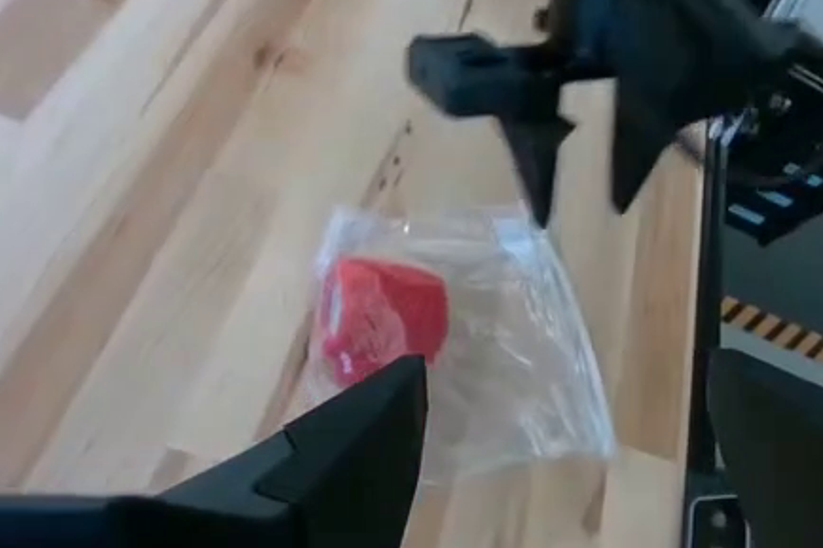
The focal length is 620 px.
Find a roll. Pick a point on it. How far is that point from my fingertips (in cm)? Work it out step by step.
Where the fingertips would meet: pixel (561, 379), depth ≈ 11.0 cm
Roll: pixel (384, 317), depth ≈ 31.5 cm
Forward = object depth − fingertip depth = 31.5 − 11.0 = 20.5 cm
Right of the fingertips ≈ -7.2 cm
Down from the fingertips ≈ 0.4 cm
Total distance = √(forward² + right² + down²) = √(20.5² + (-7.2)² + 0.4²) = 21.7 cm
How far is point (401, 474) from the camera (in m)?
0.089
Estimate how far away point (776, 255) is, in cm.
159.3
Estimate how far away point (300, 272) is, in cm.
33.0
